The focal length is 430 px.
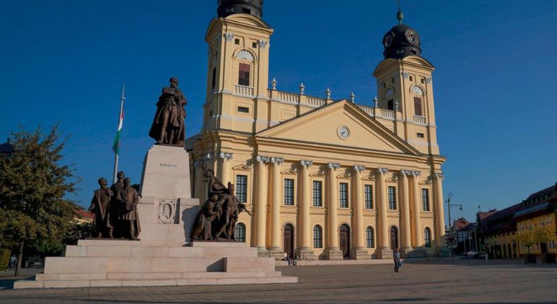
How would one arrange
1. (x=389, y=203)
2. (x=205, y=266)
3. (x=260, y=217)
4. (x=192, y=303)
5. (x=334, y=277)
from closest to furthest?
(x=192, y=303) < (x=205, y=266) < (x=334, y=277) < (x=260, y=217) < (x=389, y=203)

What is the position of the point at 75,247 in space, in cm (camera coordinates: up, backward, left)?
(-258, -1148, 548)

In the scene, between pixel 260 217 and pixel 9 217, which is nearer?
pixel 9 217

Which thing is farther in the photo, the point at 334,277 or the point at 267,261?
the point at 334,277

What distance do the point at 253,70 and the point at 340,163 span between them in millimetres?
11683

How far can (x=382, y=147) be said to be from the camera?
41812mm

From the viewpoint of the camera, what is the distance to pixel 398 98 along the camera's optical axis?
4647cm

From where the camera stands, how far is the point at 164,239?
12820 millimetres

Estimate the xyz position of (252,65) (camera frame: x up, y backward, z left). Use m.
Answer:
(7.91, -38.78, 2.34)

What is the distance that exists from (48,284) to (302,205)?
27.5 metres

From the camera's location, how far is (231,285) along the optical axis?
11859 mm

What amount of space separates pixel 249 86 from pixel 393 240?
20.2 metres

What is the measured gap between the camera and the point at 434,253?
42625 mm

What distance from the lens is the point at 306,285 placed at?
13148mm

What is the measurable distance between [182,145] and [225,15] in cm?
2832

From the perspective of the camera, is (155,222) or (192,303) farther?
(155,222)

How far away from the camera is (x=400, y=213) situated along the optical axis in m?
42.0

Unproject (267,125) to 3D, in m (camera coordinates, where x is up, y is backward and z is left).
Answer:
(2.36, -37.66, 1.02)

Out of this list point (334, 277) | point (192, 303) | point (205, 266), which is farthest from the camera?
point (334, 277)

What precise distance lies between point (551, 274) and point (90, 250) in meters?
18.1

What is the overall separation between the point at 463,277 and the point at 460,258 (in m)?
35.1

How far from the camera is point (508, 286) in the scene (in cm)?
1288

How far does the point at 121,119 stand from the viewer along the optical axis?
2694 centimetres
